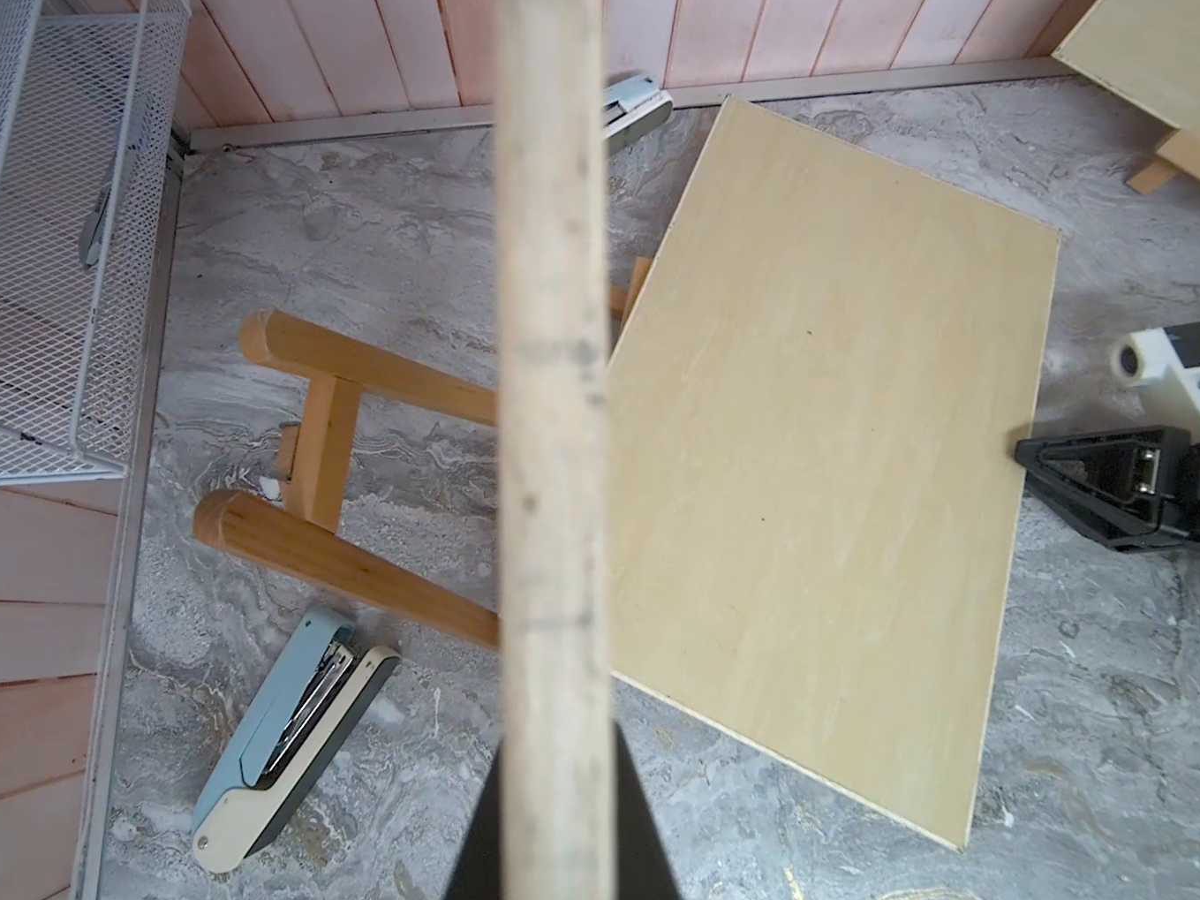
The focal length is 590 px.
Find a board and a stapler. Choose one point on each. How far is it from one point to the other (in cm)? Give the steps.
Board: pixel (826, 360), depth ≈ 42.0 cm
Stapler: pixel (320, 688), depth ≈ 39.4 cm
Difference across the image ≈ 40.3 cm
Depth difference = 42.0 − 39.4 = 2.6 cm
Distance = √(difference across the image² + depth difference²) = √(40.3² + 2.6²) = 40.4 cm
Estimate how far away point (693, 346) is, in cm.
42.1
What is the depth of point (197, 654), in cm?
43.4
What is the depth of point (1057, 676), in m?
0.413
